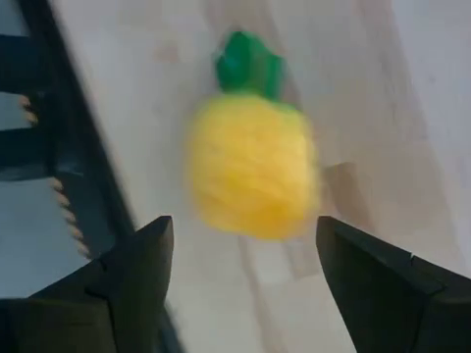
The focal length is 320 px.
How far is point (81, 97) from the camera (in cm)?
16.0
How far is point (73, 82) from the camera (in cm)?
15.9
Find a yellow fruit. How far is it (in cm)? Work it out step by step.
Location: (251, 167)
Endpoints: (253, 94), (253, 234)
Apparent size = 234 - 94 = 140 px
Real size ~ 5.3 cm
Depth = focal length * real size / apparent size = 320 * 5.3 / 140 = 12.1 cm
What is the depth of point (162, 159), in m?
0.156
